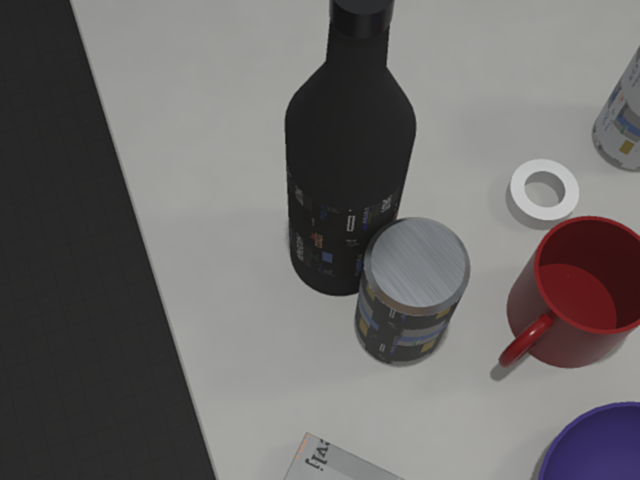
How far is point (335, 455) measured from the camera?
564mm

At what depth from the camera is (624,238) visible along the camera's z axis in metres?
0.58

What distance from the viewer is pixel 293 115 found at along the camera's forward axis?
1.545ft

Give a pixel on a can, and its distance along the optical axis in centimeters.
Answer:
(409, 289), 51.1 centimeters

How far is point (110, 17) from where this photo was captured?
740mm

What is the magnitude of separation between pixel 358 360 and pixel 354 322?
1.10 inches

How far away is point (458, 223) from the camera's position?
665 millimetres

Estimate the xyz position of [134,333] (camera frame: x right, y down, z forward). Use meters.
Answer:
(-0.312, 0.157, 1.419)

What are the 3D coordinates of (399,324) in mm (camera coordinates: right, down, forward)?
(50, 53, 530)

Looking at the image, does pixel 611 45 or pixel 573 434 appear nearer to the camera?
pixel 573 434

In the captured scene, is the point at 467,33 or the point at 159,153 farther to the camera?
the point at 467,33

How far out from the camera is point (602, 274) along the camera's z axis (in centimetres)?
63.3

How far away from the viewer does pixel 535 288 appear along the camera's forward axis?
1.835 ft

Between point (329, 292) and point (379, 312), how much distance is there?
0.348 feet

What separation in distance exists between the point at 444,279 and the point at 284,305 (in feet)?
0.53

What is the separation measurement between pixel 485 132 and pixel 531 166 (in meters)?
0.06

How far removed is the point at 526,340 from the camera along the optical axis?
0.55 meters

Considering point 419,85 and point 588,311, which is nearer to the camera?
point 588,311
